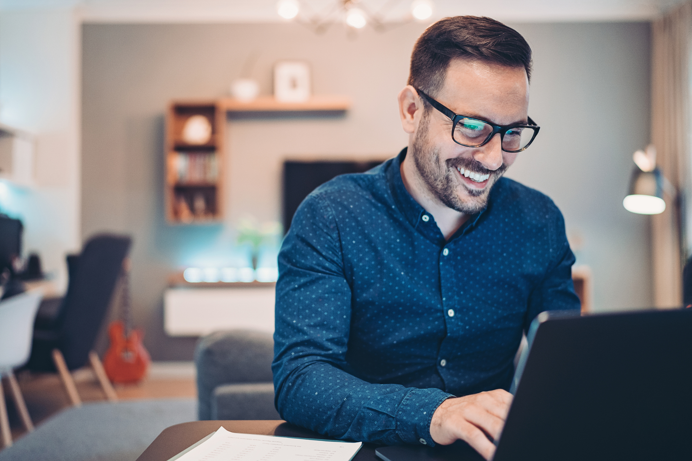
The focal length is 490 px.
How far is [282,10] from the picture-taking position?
8.30ft

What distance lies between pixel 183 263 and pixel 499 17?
3.24 m

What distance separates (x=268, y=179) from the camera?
395 cm

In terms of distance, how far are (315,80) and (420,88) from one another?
124 inches

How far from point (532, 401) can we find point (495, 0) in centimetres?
409

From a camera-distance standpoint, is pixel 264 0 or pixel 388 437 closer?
pixel 388 437

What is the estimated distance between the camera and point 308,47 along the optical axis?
394cm

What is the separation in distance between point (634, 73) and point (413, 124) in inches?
150

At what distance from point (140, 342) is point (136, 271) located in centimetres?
56

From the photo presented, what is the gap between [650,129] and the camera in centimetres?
394

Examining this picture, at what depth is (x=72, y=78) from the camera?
388cm

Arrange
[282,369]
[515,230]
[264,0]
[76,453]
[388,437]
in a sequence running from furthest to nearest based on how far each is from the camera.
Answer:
1. [264,0]
2. [76,453]
3. [515,230]
4. [282,369]
5. [388,437]

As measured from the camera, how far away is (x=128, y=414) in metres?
1.76

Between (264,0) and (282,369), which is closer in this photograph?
(282,369)

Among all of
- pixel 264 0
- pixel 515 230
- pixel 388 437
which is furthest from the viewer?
pixel 264 0

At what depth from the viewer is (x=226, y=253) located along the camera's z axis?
156 inches

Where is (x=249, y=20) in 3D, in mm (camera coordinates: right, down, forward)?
(-778, -1694, 3936)

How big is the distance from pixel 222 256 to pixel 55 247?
1.30m

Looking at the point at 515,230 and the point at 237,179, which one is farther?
the point at 237,179

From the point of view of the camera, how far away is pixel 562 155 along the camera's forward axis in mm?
3932

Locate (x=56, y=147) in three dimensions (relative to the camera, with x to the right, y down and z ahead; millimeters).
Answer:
(-2284, -658, 3855)

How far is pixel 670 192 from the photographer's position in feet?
11.7

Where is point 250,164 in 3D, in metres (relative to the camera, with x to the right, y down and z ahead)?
(-0.78, -0.53, 3.95)
